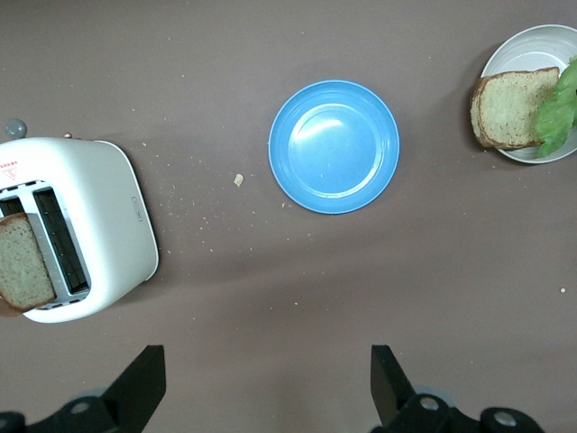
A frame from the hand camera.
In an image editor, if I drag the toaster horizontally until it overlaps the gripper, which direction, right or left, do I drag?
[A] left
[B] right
[B]
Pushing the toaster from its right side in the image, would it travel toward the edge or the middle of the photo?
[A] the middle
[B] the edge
[B]
